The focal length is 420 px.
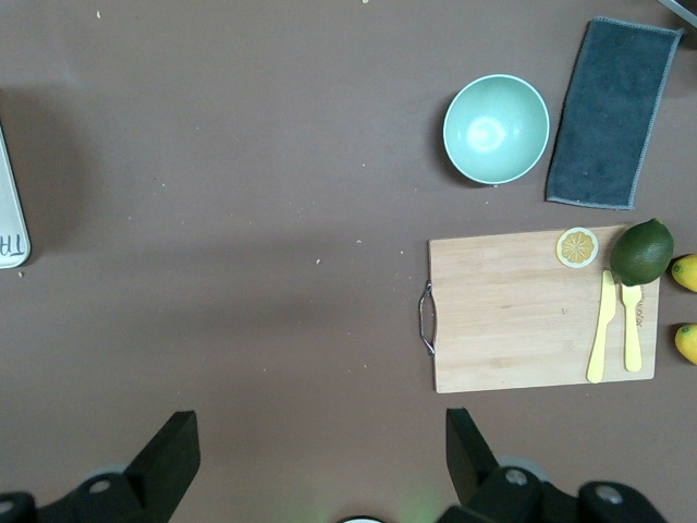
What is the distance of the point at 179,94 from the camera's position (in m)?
0.579

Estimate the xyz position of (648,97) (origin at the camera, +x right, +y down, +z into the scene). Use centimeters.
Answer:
(39.9, -22.2, 55.9)

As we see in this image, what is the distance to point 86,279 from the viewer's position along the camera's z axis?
0.635 m

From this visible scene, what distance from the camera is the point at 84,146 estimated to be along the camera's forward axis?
1.958ft

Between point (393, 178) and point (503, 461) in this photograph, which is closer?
point (393, 178)

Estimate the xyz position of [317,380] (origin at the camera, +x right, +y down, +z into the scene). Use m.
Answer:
(-0.052, 0.184, 0.658)

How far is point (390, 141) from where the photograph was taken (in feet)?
1.919

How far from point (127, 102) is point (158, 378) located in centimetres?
41.5

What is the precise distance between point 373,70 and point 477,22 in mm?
149

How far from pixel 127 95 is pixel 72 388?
46.5 cm

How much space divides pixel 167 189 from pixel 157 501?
56.0 centimetres

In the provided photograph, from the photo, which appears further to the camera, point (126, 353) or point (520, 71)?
point (126, 353)

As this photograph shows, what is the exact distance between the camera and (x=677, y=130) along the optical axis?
0.570m

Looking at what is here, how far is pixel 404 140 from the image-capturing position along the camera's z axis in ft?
1.916

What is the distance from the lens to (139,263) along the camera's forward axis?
2.060 feet

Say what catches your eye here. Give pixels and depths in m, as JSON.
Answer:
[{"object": "cutting board", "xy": [539, 311], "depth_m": 0.614}]

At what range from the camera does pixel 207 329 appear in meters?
0.646
